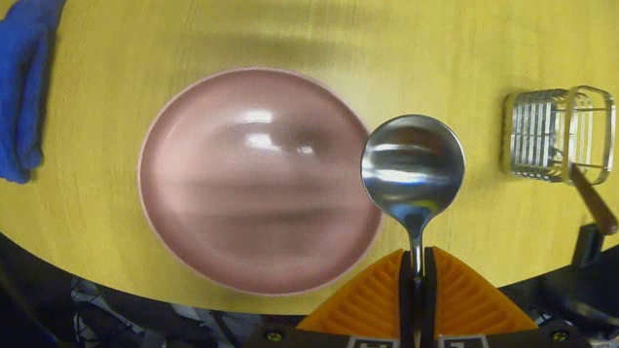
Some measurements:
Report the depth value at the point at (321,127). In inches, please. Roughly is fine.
10 inches
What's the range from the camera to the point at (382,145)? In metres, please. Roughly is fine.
0.12 metres
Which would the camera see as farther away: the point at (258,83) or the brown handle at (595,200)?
the point at (258,83)
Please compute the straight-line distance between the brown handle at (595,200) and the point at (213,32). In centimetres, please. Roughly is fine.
35 centimetres
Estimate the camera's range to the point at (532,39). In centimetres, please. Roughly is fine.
28 centimetres
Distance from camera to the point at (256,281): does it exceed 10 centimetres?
yes
